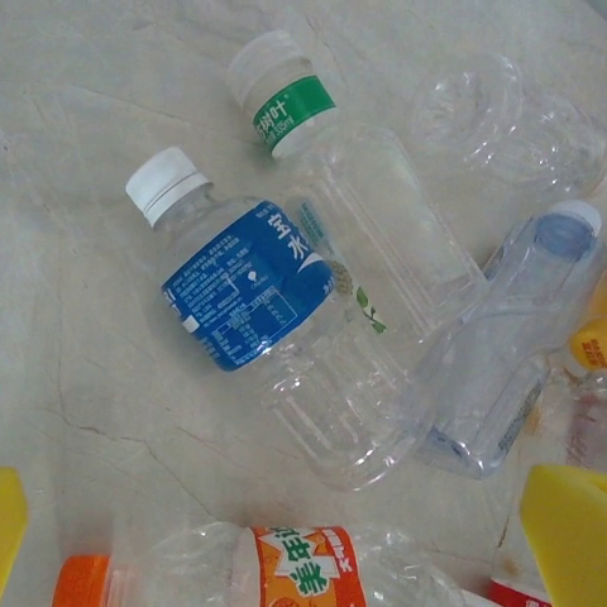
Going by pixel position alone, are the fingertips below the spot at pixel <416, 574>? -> no
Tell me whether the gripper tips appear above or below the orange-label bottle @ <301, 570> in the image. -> above
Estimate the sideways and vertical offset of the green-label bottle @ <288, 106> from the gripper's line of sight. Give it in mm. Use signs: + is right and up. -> 9, 54
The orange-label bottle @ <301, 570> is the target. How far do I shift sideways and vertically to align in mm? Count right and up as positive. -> 12, -96
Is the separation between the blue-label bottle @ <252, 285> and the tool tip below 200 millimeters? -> yes
